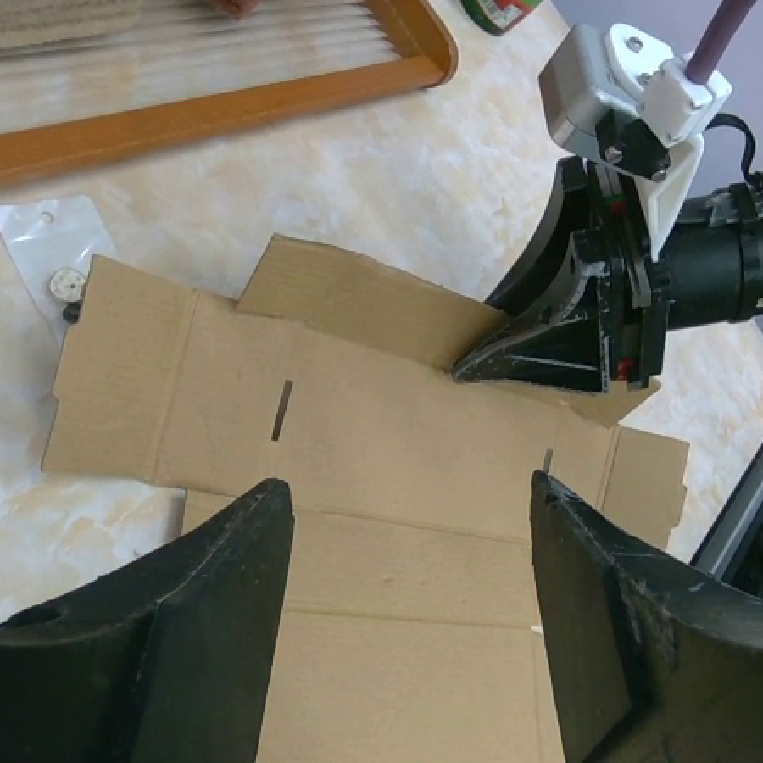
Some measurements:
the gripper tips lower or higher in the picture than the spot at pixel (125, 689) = higher
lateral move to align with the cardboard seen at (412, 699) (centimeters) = right by 0.3
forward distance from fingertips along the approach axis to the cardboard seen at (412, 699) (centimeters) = 2.0
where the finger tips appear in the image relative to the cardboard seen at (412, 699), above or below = above
